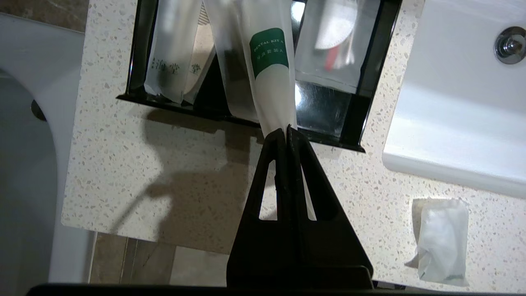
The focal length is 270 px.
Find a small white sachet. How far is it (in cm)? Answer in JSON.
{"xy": [441, 238], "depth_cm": 27.4}
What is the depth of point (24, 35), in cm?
46.4
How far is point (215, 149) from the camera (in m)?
0.274
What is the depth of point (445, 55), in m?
0.376
